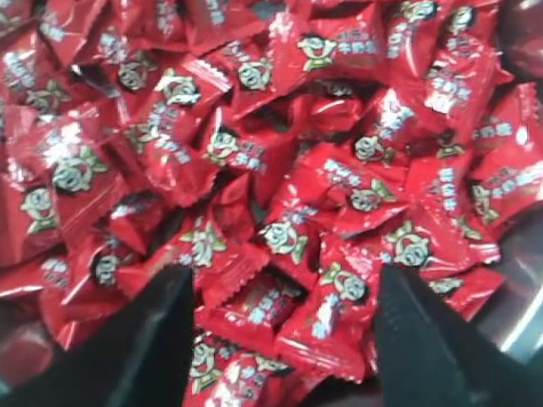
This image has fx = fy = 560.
how far between the spot at 479,97 and the spot at 535,26
Use mm. Format: JSON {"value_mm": 33}
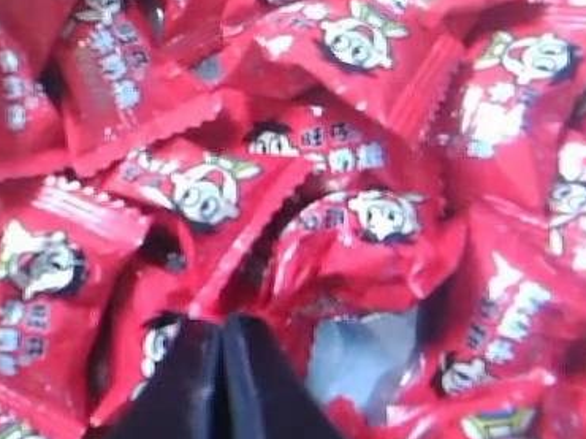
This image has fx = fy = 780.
how far between the spot at 407,29 and the spot at 285,72
Use mm. Format: JSON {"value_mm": 21}
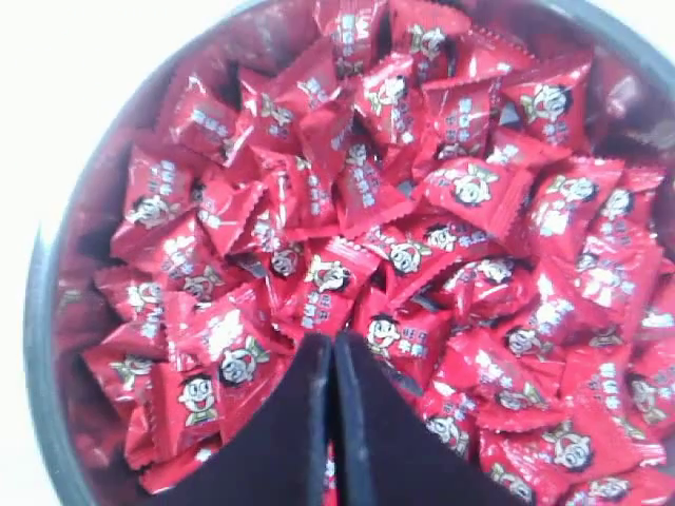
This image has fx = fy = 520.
how far between the spot at 648,308 and the spot at 543,61
Use mm. Format: JSON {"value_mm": 93}
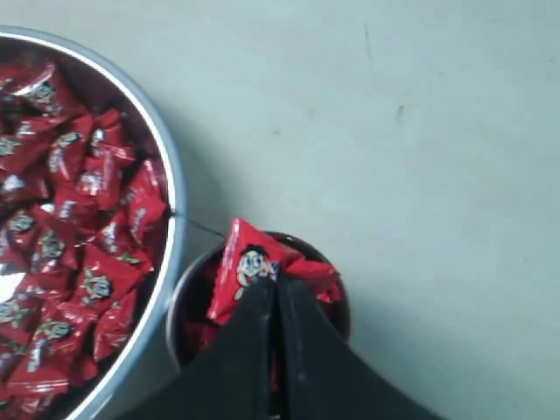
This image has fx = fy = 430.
how far between the spot at 56,393 and the spot at 538,251
Use mm. Format: JSON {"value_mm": 263}
